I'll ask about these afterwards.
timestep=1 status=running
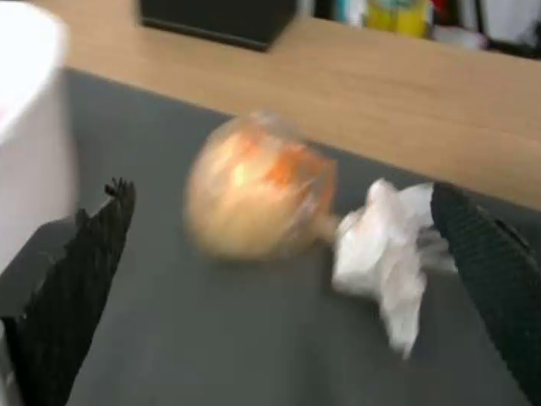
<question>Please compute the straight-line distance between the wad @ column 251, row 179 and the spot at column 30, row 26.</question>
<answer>Roughly 19.3 centimetres</answer>
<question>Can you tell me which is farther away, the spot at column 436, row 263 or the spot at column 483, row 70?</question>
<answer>The spot at column 483, row 70</answer>
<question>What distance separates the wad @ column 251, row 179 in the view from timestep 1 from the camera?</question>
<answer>Roughly 22.7 centimetres</answer>
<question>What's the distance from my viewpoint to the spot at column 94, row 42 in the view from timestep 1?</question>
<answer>Roughly 46.1 centimetres</answer>
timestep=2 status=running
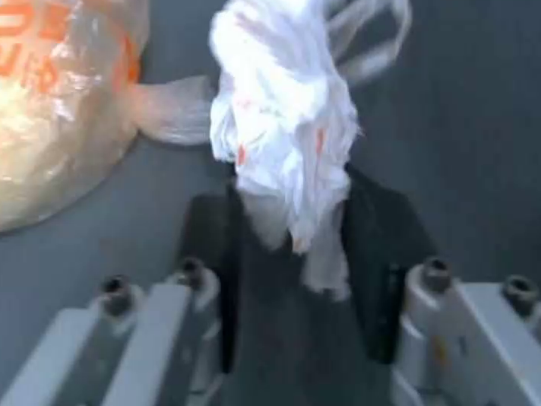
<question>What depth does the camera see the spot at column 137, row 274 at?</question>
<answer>Roughly 12.2 centimetres</answer>
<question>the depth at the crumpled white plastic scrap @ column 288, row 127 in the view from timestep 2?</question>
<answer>Roughly 10.0 centimetres</answer>
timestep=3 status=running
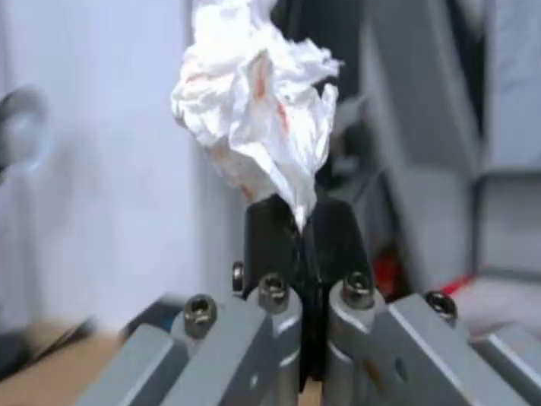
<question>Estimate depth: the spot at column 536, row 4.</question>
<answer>Roughly 209.5 centimetres</answer>
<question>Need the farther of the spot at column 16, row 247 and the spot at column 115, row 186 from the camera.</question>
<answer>The spot at column 16, row 247</answer>
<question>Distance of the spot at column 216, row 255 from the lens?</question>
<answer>Roughly 82.6 centimetres</answer>
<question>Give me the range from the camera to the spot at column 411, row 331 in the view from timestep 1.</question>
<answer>Roughly 20.6 centimetres</answer>
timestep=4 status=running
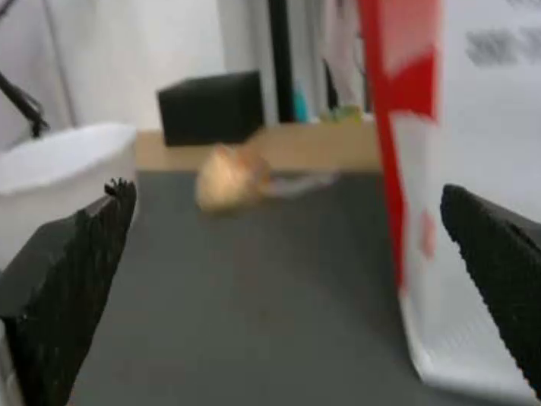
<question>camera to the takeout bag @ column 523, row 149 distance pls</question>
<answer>Roughly 20.0 centimetres</answer>
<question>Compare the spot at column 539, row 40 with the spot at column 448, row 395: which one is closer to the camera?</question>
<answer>The spot at column 539, row 40</answer>
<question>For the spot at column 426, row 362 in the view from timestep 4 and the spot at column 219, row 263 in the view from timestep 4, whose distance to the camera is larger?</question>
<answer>The spot at column 219, row 263 in the view from timestep 4</answer>
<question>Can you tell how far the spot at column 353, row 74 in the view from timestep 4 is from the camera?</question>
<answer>Roughly 32.5 centimetres</answer>
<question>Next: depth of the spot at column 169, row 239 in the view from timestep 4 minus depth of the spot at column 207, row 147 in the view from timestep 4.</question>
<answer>Roughly -29.4 centimetres</answer>
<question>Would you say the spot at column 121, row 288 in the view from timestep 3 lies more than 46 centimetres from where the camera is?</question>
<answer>Yes</answer>
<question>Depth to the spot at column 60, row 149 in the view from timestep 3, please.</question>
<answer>Roughly 87.3 centimetres</answer>
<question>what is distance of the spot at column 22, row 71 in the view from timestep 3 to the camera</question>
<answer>Roughly 88.0 centimetres</answer>
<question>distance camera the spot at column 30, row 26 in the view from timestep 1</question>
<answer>Roughly 26.8 centimetres</answer>
